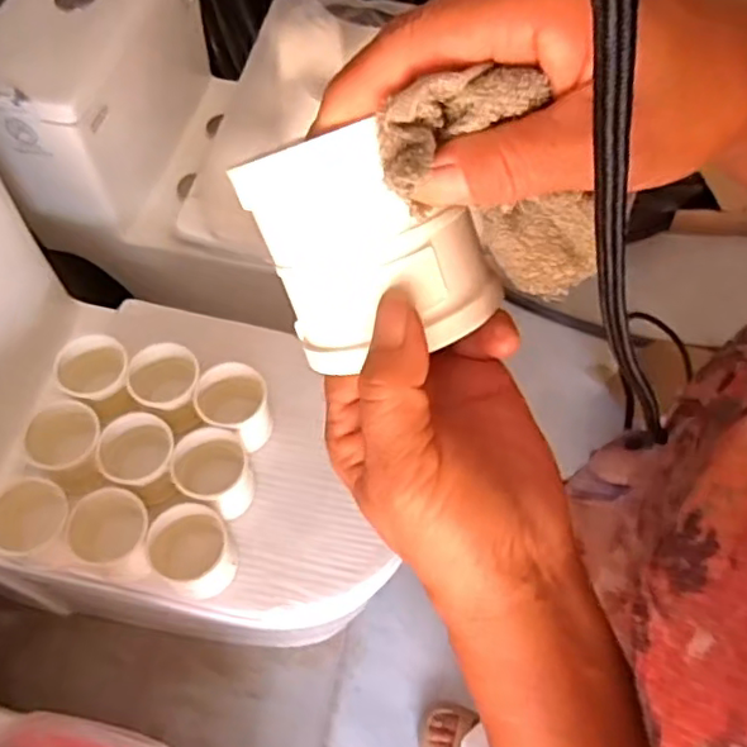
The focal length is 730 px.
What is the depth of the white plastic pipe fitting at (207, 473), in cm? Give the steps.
Opposite edges: (225, 430), (226, 520)
Physical size: about 10.2 cm
Size in the image = sqrt((226 - 225)^2 + (520 - 430)^2) = 90 px
Depth = focal length * physical size / size in the image = 730 * 10.2 / 90 = 82.7 cm
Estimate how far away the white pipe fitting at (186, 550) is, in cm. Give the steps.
Opposite edges: (191, 502), (191, 596)
Physical size: about 10.0 cm
Size in the image = 596 - 502 = 94 px
Depth = focal length * physical size / size in the image = 730 * 10.0 / 94 = 77.7 cm
